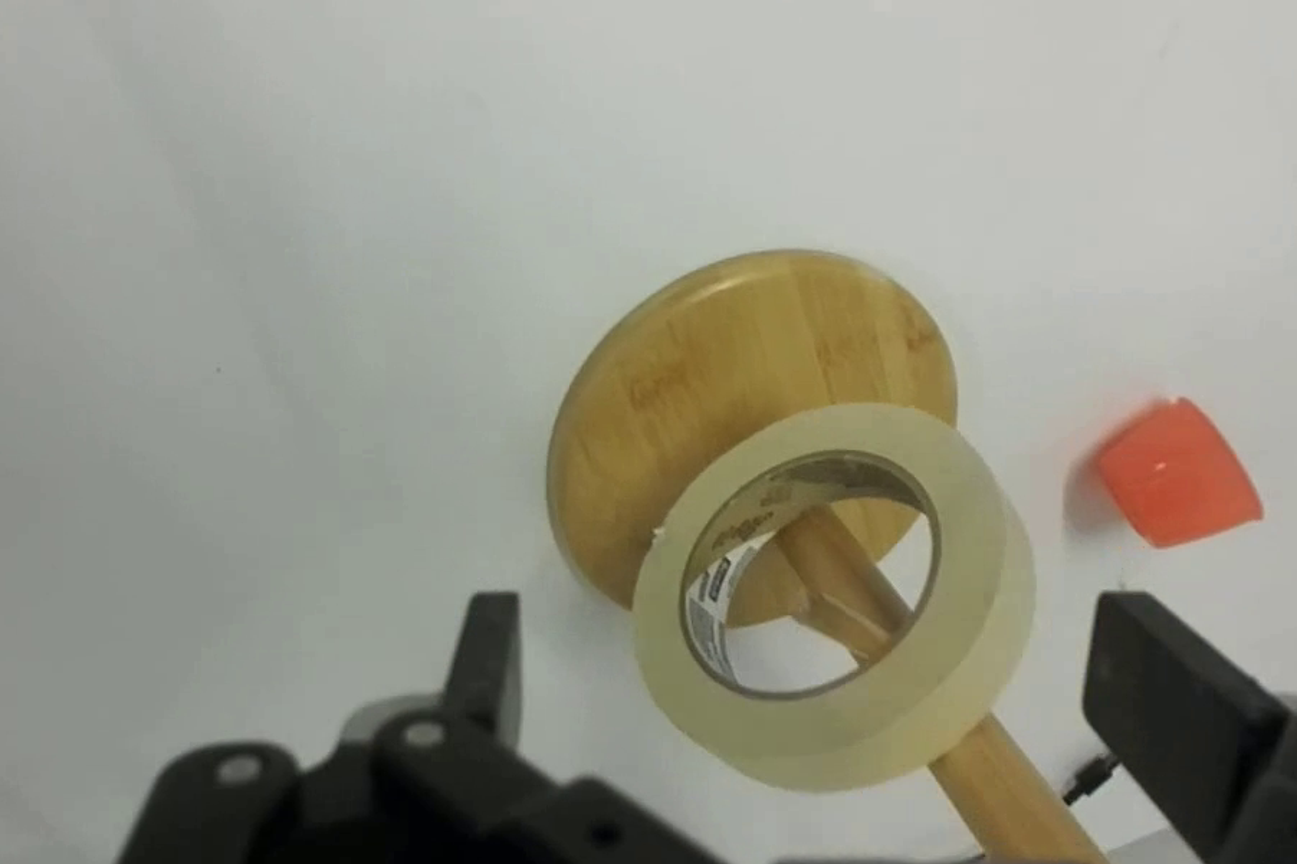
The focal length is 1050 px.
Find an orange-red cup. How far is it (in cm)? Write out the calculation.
Position in the image: (1174, 475)
Edges: (1130, 419), (1215, 534)
Span in the image = sqrt((1215 - 1130)**2 + (534 - 419)**2) = 143 px
True span ~ 5.7 cm
Distance from the camera = focal length * true span / span in the image = 1050 * 5.7 / 143 = 41.9 cm
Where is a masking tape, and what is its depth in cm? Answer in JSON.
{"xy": [824, 728], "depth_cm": 27.1}
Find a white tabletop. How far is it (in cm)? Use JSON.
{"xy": [147, 329], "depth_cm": 32.8}
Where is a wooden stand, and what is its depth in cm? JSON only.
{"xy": [764, 338], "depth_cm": 37.1}
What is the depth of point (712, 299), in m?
0.359
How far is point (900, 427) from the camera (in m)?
0.298
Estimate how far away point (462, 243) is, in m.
0.338
